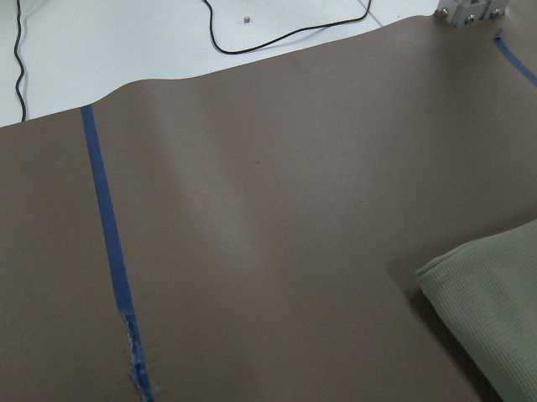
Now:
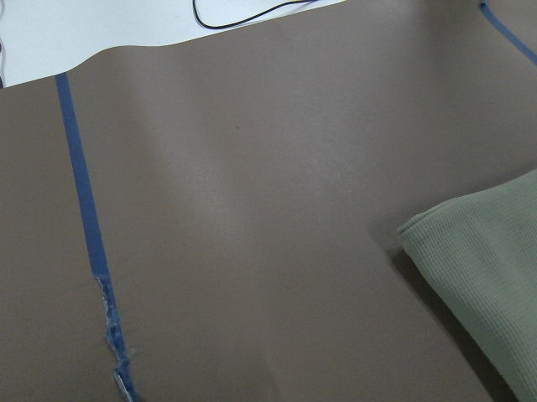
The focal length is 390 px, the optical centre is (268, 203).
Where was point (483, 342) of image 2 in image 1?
[501, 388]
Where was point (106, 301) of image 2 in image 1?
[131, 337]
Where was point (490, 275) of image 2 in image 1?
[507, 319]
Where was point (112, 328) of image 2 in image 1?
[137, 365]
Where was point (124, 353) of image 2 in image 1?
[149, 391]
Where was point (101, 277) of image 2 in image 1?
[126, 313]
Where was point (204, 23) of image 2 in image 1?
[220, 48]
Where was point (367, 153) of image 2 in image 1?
[385, 191]
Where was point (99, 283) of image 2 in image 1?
[124, 319]
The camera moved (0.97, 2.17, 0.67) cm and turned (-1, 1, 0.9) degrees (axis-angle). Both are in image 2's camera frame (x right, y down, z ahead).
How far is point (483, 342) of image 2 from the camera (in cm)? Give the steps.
Match in image 1: (501, 388)
Lens distortion: small
Without the rotation = (501, 388) rotated by (1, -1, -0.9) degrees = (493, 374)
Disparity in y = 374 - 342 = 32 px
Pixels from centre = 374 - 203 = 171 px
Depth = (focal length * move down - pixels from centre * move ahead) / disparity = (390 * 2.17 - 171 * 0.67) / 32 = (846.3 - 114.57) / 32 = 731.73 / 32 = 22.9 cm
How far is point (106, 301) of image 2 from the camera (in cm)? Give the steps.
Match in image 1: (131, 337)
Lens distortion: small
Without the rotation = (131, 337) rotated by (1, -1, -0.9) degrees = (126, 332)
Disparity in y = 332 - 301 = 31 px
Pixels from centre = 332 - 203 = 129 px
Depth = (focal length * move down - pixels from centre * move ahead) / disparity = (390 * 2.17 - 129 * 0.67) / 31 = (846.3 - 86.43) / 31 = 759.87 / 31 = 24.5 cm
